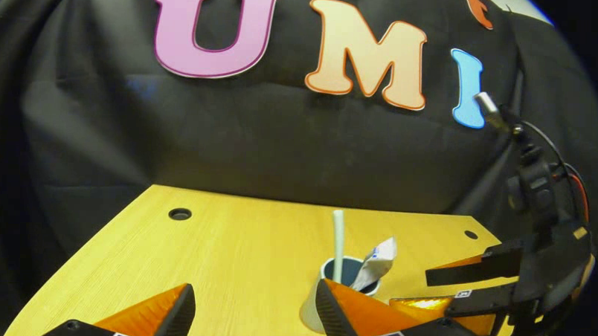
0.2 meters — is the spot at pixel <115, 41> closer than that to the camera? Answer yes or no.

No

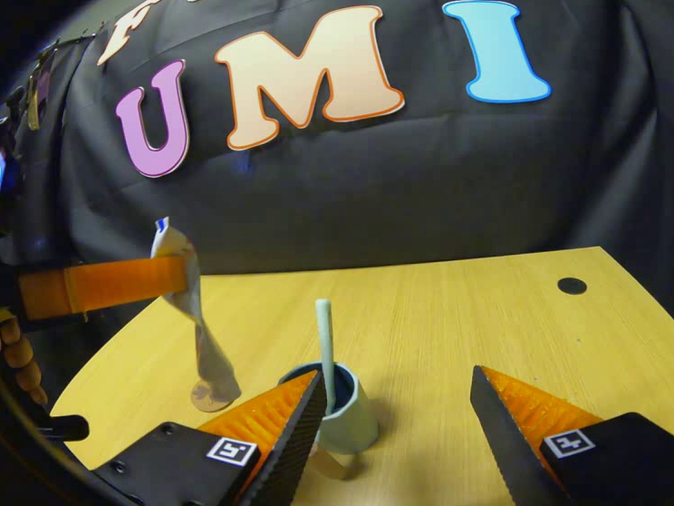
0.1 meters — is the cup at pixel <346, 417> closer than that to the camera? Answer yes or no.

No

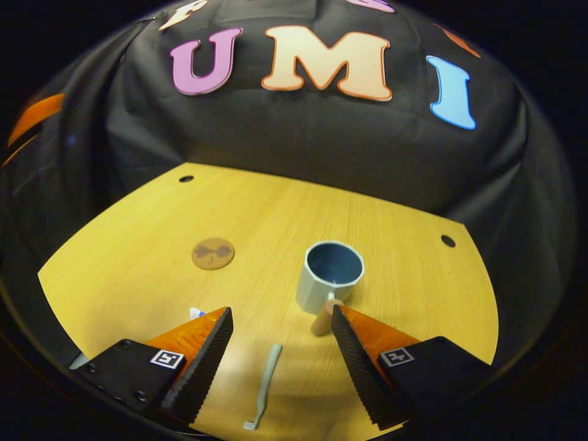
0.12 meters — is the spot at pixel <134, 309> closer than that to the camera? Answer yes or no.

No

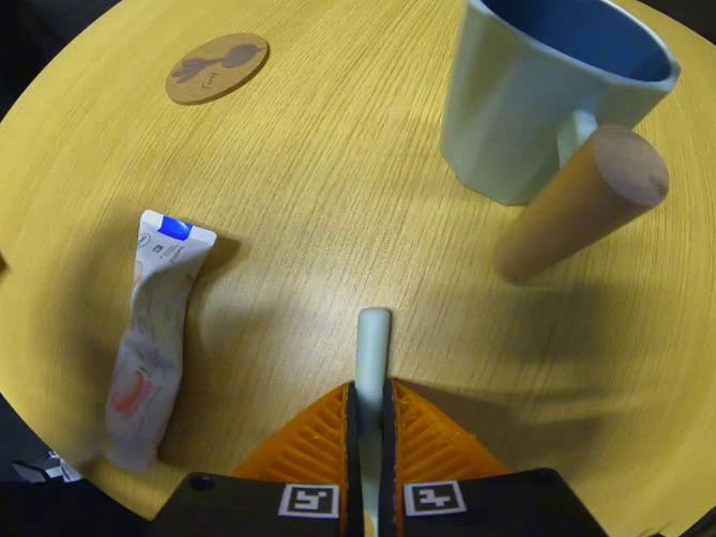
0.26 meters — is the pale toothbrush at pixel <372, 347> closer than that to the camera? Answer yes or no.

Yes

